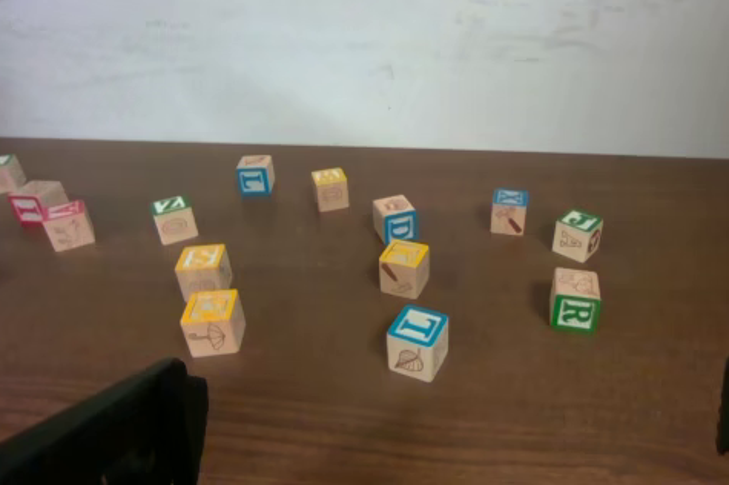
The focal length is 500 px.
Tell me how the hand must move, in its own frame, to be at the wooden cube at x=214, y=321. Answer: 14.2 centimetres left / 12.6 centimetres down / 18.3 centimetres forward
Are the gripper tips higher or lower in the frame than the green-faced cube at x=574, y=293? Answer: lower
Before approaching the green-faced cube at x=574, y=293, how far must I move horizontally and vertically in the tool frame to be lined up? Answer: 9.3 centimetres right / 12.4 centimetres down
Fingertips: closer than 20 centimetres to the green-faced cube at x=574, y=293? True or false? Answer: false
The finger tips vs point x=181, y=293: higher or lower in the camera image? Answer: lower
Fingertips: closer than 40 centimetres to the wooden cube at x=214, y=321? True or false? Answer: true
